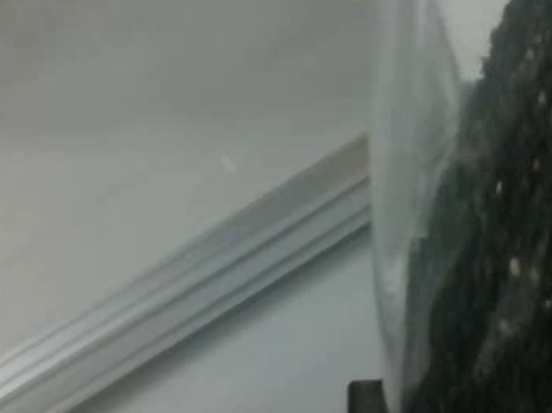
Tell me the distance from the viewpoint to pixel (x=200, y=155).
47.2 inches
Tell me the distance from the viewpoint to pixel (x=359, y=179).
37.6 inches
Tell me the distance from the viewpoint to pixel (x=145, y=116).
51.4 inches
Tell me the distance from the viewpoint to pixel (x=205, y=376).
35.9 inches
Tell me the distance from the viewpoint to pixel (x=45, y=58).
60.3 inches
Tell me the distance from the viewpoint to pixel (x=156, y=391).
36.3 inches
